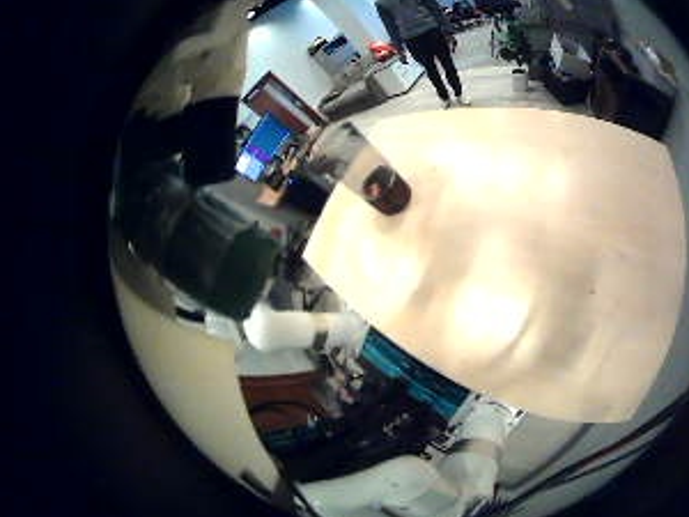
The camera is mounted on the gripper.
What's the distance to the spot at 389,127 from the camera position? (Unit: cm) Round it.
60 cm.

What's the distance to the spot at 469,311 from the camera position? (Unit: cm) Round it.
27 cm.

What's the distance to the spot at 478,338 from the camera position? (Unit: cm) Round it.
25 cm.

